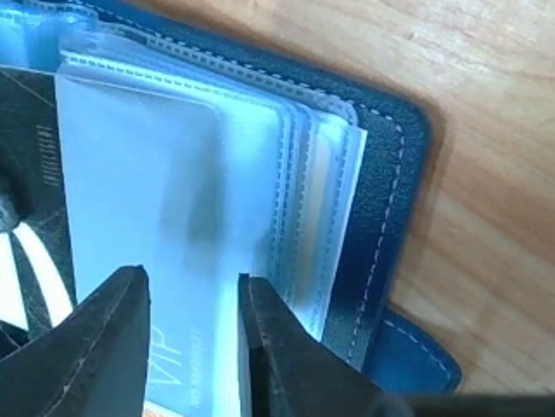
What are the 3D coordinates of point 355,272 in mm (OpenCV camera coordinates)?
(14, 12, 139)

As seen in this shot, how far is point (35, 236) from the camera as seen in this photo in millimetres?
171

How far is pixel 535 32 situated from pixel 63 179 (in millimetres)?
98

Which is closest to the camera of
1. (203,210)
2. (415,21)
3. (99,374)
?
(99,374)

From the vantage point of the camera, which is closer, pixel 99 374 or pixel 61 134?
pixel 99 374

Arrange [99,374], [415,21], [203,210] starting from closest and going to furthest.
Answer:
[99,374], [415,21], [203,210]

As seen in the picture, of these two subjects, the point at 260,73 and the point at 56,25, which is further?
the point at 56,25

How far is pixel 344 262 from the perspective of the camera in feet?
0.455

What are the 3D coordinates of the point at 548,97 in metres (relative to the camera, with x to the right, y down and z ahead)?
(0.039, -0.016, 0.111)

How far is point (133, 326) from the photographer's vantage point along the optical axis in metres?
0.134

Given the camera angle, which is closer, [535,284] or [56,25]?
[535,284]

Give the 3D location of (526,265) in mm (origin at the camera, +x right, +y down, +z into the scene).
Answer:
(40, 9, 123)

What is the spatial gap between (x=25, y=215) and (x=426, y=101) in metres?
0.096

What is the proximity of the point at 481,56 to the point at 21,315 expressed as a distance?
0.460 ft

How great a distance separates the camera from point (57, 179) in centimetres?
15.8

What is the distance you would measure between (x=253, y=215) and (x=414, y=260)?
0.102 ft

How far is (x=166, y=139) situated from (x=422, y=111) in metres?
0.050

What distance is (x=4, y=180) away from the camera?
158 millimetres

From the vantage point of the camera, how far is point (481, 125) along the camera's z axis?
119 millimetres

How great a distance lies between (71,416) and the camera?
81 millimetres

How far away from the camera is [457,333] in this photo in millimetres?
137

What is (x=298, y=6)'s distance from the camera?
0.130 m

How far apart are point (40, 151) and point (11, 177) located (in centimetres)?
1.2
